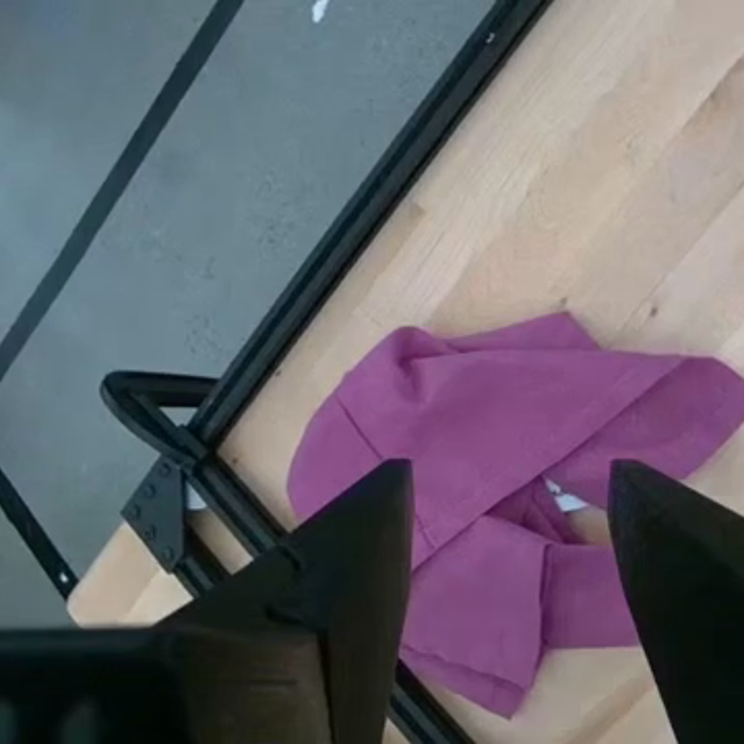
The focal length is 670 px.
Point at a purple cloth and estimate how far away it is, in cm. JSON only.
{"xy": [511, 406], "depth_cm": 36.7}
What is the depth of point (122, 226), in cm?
163.0
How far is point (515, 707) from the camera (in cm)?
37.8
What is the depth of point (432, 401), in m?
0.374
